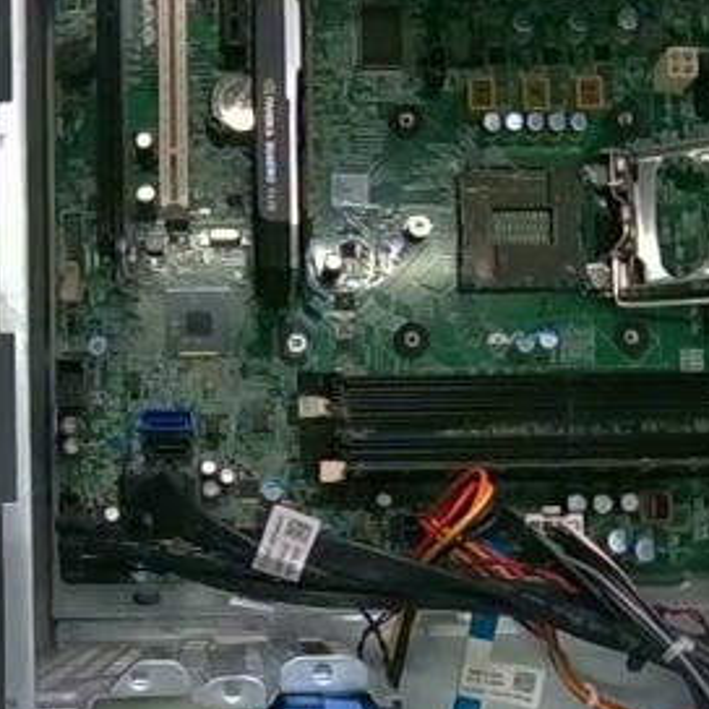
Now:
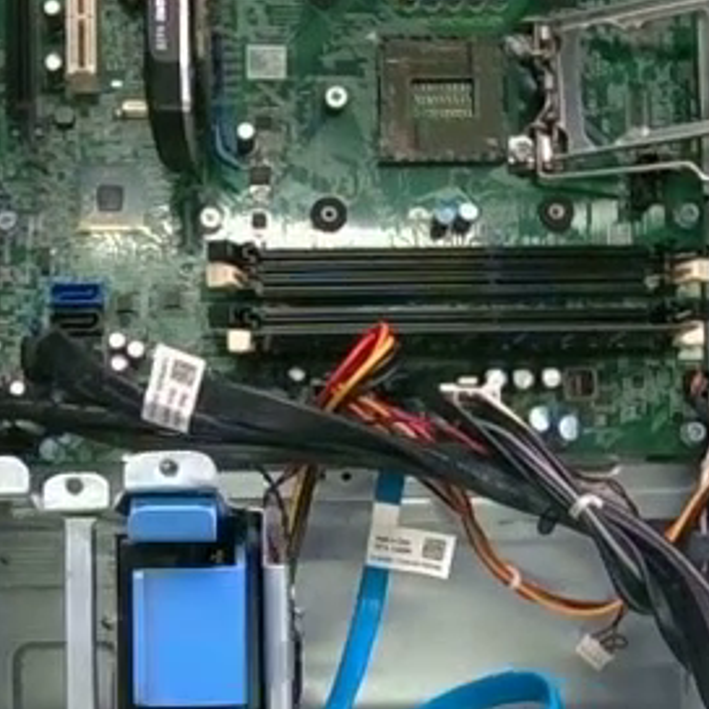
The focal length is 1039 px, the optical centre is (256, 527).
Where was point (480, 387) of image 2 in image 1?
[564, 516]
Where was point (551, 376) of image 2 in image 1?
[628, 501]
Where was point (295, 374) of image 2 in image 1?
[382, 499]
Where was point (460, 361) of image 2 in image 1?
[539, 482]
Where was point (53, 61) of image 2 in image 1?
[145, 192]
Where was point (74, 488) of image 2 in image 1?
[232, 691]
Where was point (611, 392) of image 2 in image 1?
[684, 512]
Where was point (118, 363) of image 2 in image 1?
[211, 490]
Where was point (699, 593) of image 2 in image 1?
out of view
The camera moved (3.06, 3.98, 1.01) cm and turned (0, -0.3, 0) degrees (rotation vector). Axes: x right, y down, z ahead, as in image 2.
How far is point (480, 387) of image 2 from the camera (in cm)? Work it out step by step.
Same point in image 1: (564, 516)
Lens distortion: small
With the camera's turn undone = (564, 516) rotated by (0, 0.3, 0) degrees = (570, 516)
Shift in y = 516 - 387 = 129 px
Pixels from centre = 516 - 527 = -11 px
Depth = (focal length × move down - pixels from centre × move ahead) / shift = (1039 × 3.98 - (-11) × 1.01) / 129 = (4135.22 - (-11.11)) / 129 = 4146.33 / 129 = 32.1 cm
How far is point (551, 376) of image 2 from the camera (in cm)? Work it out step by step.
Same point in image 1: (628, 501)
Lens distortion: small
With the camera's turn undone = (628, 501) rotated by (0, 0.3, 0) degrees = (634, 501)
Shift in y = 501 - 376 = 125 px
Pixels from centre = 501 - 527 = -26 px
Depth = (focal length × move down - pixels from centre × move ahead) / shift = (1039 × 3.98 - (-26) × 1.01) / 125 = (4135.22 - (-26.26)) / 125 = 4161.48 / 125 = 33.3 cm
